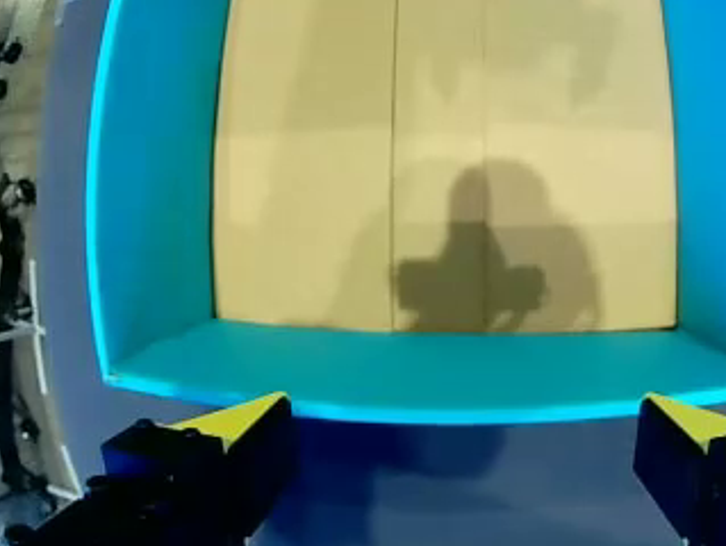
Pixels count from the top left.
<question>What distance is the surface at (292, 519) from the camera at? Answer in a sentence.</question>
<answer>From where the picture was taken, the surface at (292, 519) is about 39.4cm away.</answer>
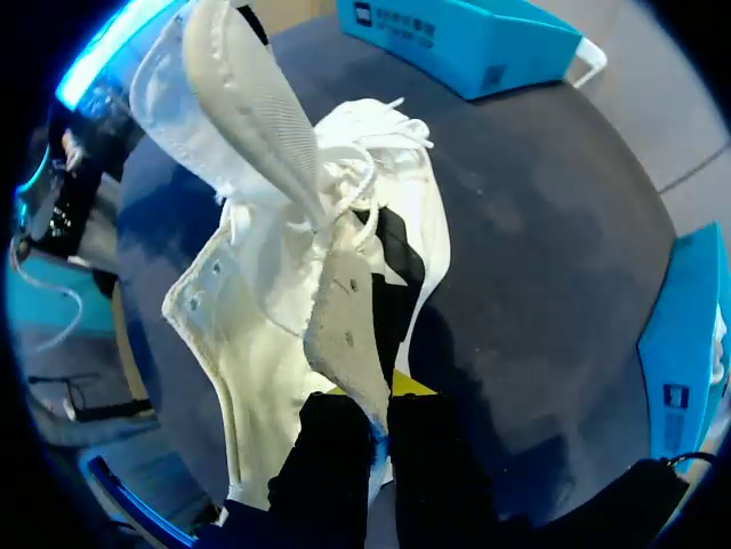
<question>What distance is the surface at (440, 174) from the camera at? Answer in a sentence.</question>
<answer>From where the picture was taken, the surface at (440, 174) is about 22.5cm away.</answer>
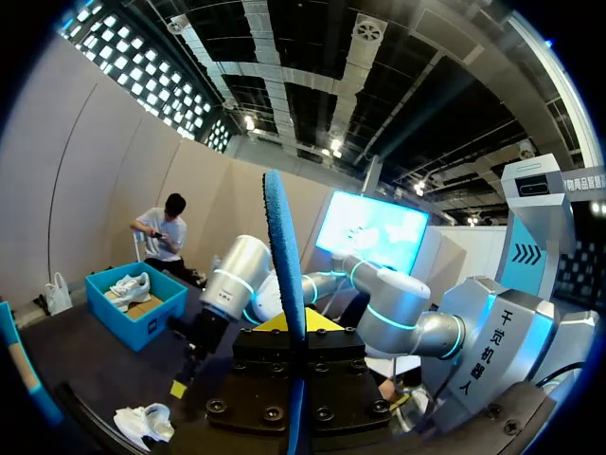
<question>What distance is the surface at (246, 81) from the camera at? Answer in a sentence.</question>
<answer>From where the picture was taken, the surface at (246, 81) is about 416.6cm away.</answer>
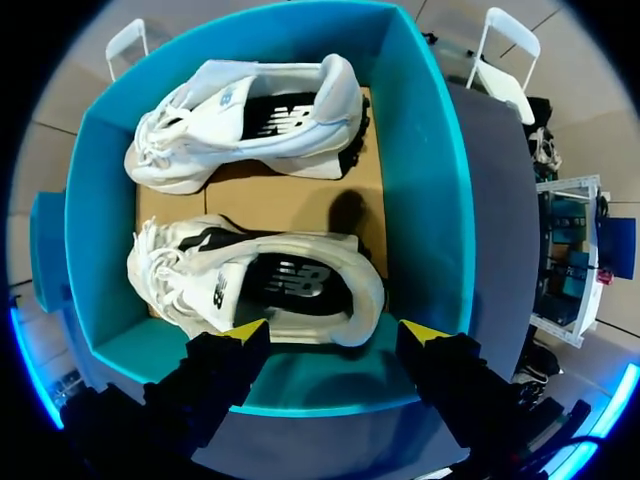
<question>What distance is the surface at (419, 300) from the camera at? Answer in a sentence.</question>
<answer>From where the picture was taken, the surface at (419, 300) is about 15.4cm away.</answer>
